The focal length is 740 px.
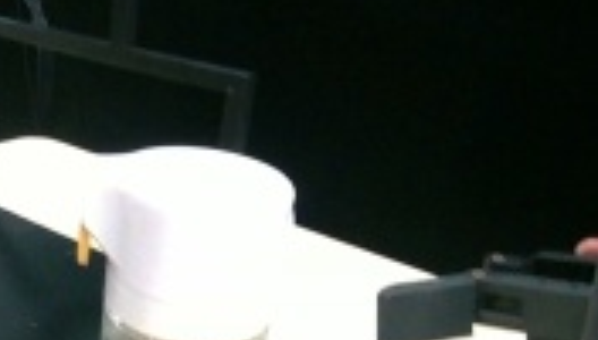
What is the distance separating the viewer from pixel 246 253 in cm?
22.4

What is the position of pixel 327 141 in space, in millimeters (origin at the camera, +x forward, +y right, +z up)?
(1234, 41, 45)

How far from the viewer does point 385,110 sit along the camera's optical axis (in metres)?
1.184

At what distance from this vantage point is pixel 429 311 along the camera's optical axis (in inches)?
11.15

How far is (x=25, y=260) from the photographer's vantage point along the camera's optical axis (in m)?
0.406

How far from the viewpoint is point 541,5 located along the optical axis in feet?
3.522

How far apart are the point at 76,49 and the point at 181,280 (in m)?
0.221

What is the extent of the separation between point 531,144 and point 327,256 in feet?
2.205

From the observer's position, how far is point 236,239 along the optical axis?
0.221 metres

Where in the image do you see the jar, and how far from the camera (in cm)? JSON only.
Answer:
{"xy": [181, 328], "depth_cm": 22.8}

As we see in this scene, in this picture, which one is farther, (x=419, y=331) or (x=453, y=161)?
(x=453, y=161)

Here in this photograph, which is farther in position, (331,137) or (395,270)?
(331,137)

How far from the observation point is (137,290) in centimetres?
22.7

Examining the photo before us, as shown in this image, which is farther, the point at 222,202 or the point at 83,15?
the point at 83,15

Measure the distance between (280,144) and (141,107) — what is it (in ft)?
0.963

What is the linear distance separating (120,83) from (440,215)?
634mm

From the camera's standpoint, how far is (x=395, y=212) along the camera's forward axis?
120.1cm

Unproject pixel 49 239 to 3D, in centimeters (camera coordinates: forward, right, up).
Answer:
(43.5, -15.3, -4.2)
